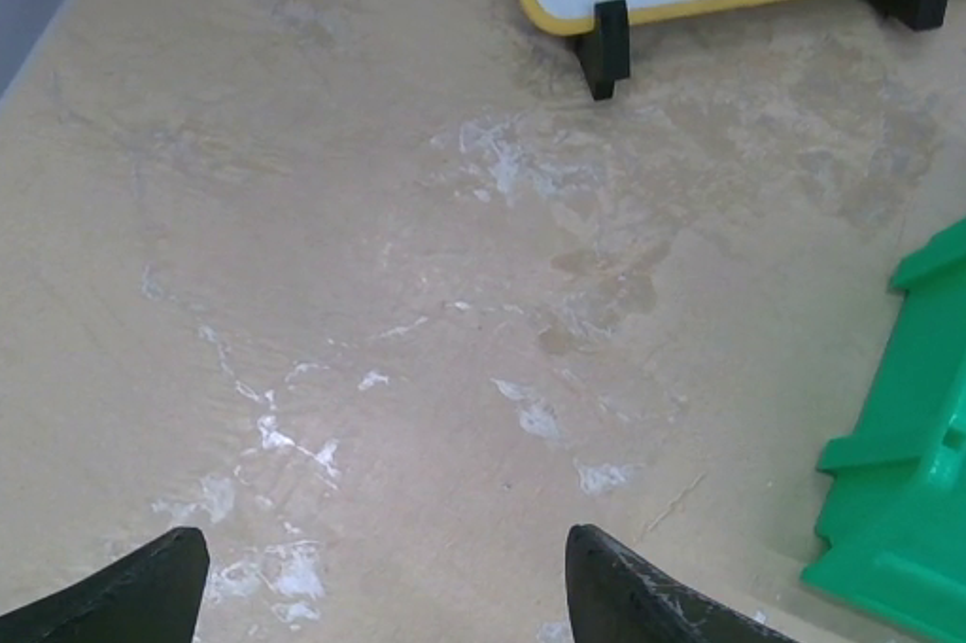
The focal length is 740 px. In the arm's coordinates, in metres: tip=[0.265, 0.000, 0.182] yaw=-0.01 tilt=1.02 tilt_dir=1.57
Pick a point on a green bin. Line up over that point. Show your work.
Green bin: pixel (927, 507)
Where the gripper would land: (402, 552)
Offset right in the picture ≈ 0.176 m
Offset up in the picture ≈ 0.014 m
Picture right, in the arm's axes = (cos(yaw), sin(yaw)) = (cos(-0.01), sin(-0.01)) = (1.000, -0.010)
Picture up, in the arm's axes = (-sin(yaw), cos(yaw)) = (0.010, 1.000)
Move = offset right * picture right + offset up * picture up = 0.176 * (1.000, -0.010) + 0.014 * (0.010, 1.000) = (0.176, 0.012) m
Goal = tip + move = (0.265, 0.000) + (0.176, 0.012) = (0.441, 0.012) m
Distance to move = sqrt(0.176^2 + 0.012^2) = 0.176 m
Already lined up (within 0.02 m)? 0.176 >= 0.02, so no
